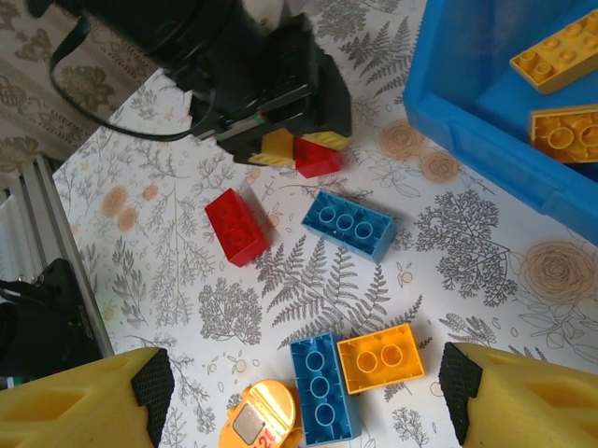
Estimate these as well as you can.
### With a reach of 100 mm from the fingertips, would the gripper be able to touch the square red plastic brick seen at (241, 238) without moving the arm? (Y/N)
N.

### Keeping the gripper fixed, does the blue brick seen at (351, 226) need to slide rightward to come in line with it? (Y/N)
N.

### i'm wondering: would 90 mm forward leave the fingertips short of the blue brick seen at (351, 226)? (Y/N)
Y.

